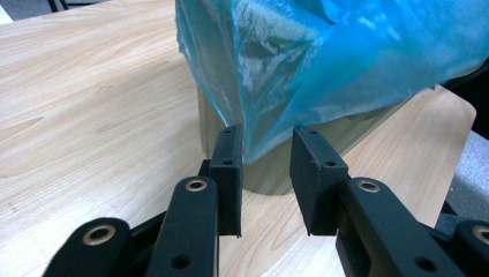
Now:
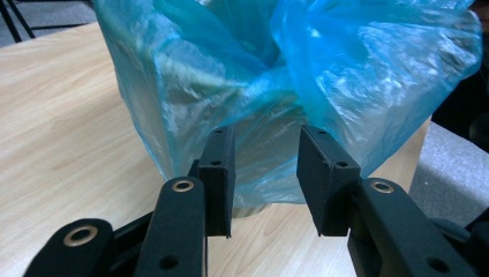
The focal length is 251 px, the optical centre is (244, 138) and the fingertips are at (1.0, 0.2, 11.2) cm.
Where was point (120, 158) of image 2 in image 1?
[160, 127]
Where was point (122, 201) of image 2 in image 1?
[162, 168]
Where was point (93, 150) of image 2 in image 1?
[135, 117]
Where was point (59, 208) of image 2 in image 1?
[102, 168]
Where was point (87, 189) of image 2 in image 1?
[128, 154]
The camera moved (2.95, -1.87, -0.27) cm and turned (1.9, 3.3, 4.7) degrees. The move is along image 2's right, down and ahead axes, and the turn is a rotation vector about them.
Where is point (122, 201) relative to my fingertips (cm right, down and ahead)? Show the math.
Same point in image 1: (162, 168)
Lens distortion: small
With the camera's turn undone = (162, 168) rotated by (-1.9, -3.3, -4.7) degrees = (148, 185)
Parallax in x = 148 − 122 = 26 px
Pixels from centre = 148 − 244 = -96 px
Depth = (focal length × move right − pixels from centre × move ahead) ÷ parallax = (251 × 2.95 − (-96) × (-0.27)) ÷ 26 = (740.45 − 25.92) ÷ 26 = 714.53 ÷ 26 = 27.5 cm
Right of the camera = (x − centre x) × depth ÷ focal length = (122 − 244) × 27.5 ÷ 251 = -13.4 cm
Down from the camera = (y − centre y) × depth ÷ focal length = (201 − 138) × 27.5 ÷ 251 = 6.9 cm
Offset = (right, down, depth) − fingertips = (-13.4, 6.9, 27.5) − (1.0, 0.2, 11.2) = (-14.4, 6.7, 16.3) cm
Would the fingertips close on that exact spot? no
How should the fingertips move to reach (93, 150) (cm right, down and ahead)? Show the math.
Same point in image 1: (135, 117)
Lens distortion: small
With the camera's turn undone = (135, 117) rotated by (-1.9, -3.3, -4.7) degrees = (117, 135)
Parallax in x = 117 − 93 = 24 px
Pixels from centre = 117 − 244 = -127 px
Depth = (focal length × move right − pixels from centre × move ahead) ÷ parallax = (251 × 2.95 − (-127) × (-0.27)) ÷ 24 = (740.45 − 34.29) ÷ 24 = 706.16 ÷ 24 = 29.4 cm
Right of the camera = (x − centre x) × depth ÷ focal length = (93 − 244) × 29.4 ÷ 251 = -17.7 cm
Down from the camera = (y − centre y) × depth ÷ focal length = (150 − 138) × 29.4 ÷ 251 = 1.4 cm
Offset = (right, down, depth) − fingertips = (-17.7, 1.4, 29.4) − (1.0, 0.2, 11.2) = (-18.7, 1.2, 18.2) cm
Would the fingertips close on that exact spot? no
